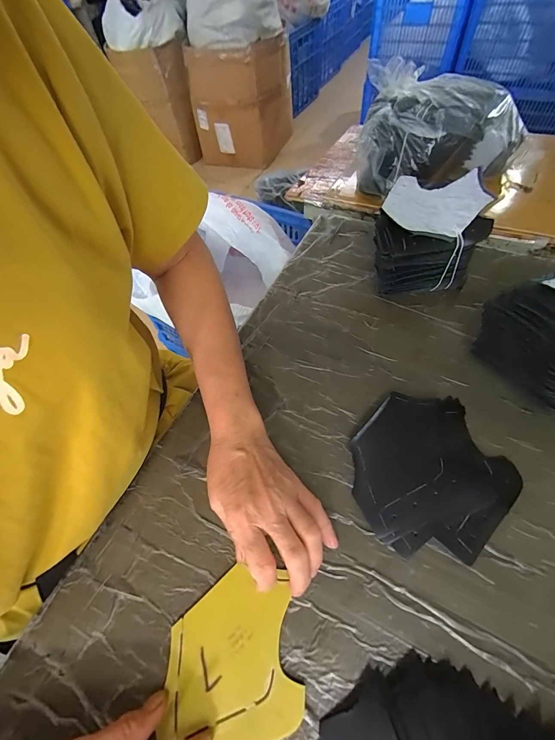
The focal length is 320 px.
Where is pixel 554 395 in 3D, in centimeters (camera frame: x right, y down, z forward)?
(26.4, 2.4, 30.1)

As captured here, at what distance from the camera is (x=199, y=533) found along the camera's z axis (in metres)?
0.290

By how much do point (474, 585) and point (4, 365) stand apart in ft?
1.174

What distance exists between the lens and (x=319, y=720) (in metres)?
0.224

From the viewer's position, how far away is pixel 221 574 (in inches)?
10.71

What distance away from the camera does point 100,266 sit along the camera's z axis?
19.6 centimetres

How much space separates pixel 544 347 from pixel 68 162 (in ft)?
1.293

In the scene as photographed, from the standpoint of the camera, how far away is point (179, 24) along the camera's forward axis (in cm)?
183.5

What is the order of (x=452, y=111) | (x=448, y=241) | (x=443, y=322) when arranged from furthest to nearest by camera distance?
(x=452, y=111), (x=443, y=322), (x=448, y=241)

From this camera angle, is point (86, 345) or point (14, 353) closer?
point (14, 353)

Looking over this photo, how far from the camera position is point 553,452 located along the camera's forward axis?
1.000 ft

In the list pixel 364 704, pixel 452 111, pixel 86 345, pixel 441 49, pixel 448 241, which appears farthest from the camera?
pixel 441 49

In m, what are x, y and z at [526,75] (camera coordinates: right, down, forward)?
(1.210, -1.426, 1.532)

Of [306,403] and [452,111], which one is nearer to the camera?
[306,403]

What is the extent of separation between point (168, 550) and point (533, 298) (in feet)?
1.331

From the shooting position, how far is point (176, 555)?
281 mm

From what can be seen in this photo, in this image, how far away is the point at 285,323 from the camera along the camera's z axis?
1.350ft

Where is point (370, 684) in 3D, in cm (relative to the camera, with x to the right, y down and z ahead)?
(6.7, 22.7, 22.8)

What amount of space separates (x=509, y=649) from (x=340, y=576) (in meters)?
0.129

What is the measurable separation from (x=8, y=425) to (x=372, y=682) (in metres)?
0.294

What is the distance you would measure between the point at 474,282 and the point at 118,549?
51.8cm

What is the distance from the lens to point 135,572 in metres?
0.277

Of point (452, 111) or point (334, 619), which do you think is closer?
point (334, 619)
